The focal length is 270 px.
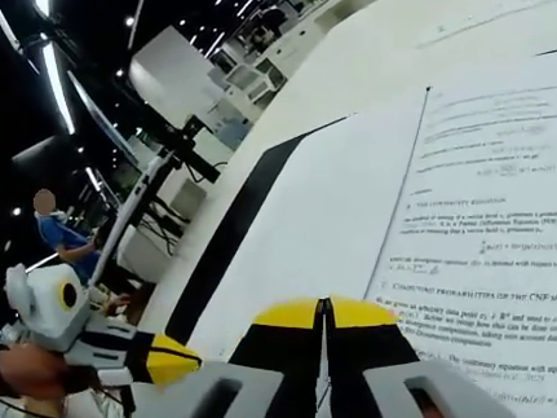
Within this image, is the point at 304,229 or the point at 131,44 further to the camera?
the point at 131,44

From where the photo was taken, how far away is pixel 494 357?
0.208ft

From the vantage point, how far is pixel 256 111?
10.991 ft

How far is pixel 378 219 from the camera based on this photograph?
15.6 cm

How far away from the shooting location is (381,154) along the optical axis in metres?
0.189

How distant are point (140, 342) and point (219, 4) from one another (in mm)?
6043

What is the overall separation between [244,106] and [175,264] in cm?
323.3

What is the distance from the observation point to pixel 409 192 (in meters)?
0.147

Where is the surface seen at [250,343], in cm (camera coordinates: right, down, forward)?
(-0.9, 4.0, 7.4)

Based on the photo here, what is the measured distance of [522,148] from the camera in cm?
9.4

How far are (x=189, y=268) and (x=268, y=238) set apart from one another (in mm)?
197

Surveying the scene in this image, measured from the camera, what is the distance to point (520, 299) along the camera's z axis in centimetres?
6.7

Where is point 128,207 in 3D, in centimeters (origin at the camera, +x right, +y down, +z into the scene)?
(-26.5, 0.4, 43.1)

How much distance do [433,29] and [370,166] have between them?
0.250 m

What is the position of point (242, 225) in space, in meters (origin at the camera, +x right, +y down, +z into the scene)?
(-0.043, 0.020, 0.324)

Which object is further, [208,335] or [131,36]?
[131,36]

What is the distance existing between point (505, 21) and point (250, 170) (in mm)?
416

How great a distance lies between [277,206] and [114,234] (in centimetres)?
33.3

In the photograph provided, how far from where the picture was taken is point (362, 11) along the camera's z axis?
682mm

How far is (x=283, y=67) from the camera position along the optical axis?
2.566m

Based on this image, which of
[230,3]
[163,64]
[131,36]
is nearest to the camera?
[131,36]

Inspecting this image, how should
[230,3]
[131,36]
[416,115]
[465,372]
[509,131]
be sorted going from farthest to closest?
[230,3], [131,36], [416,115], [509,131], [465,372]

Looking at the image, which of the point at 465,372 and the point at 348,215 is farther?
the point at 348,215
